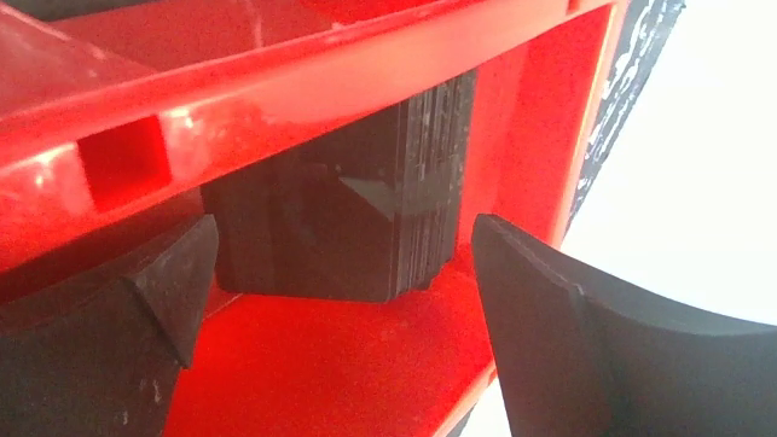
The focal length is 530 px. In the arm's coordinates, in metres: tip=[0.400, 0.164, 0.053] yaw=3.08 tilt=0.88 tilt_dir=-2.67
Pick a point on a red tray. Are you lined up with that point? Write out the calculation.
Red tray: at (4, 87)
Where the gripper would land if it went straight down: (266, 186)
Offset right in the image ~ -0.074 m
Offset up in the image ~ 0.064 m
Image right, in the arm's axes = (cos(yaw), sin(yaw)) = (cos(3.08), sin(3.08)) = (-0.998, 0.062)
Image up, in the arm's axes = (-sin(yaw), cos(yaw)) = (-0.062, -0.998)
Move = offset right * image right + offset up * image up = -0.074 * (-0.998, 0.062) + 0.064 * (-0.062, -0.998) = (0.070, -0.068) m
Goal = tip + move = (0.400, 0.164) + (0.070, -0.068) = (0.470, 0.096) m
Distance to move = sqrt(0.070**2 + (-0.068)**2) = 0.098 m
Lined up (within 0.02 m)? 0.098 >= 0.02, so no
